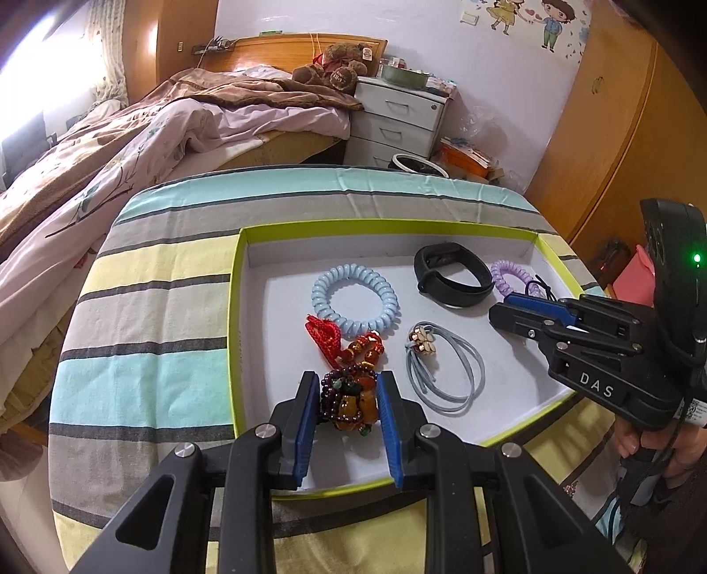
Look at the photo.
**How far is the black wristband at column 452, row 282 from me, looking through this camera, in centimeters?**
17.4 centimeters.

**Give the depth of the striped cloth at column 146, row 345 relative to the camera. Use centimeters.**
12.7 centimeters.

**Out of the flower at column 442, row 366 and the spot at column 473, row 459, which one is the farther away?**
The flower at column 442, row 366.

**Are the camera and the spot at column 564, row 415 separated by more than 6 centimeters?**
Yes.

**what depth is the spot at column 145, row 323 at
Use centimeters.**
13.5 centimeters.

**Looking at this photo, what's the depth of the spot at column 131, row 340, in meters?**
0.126 meters.

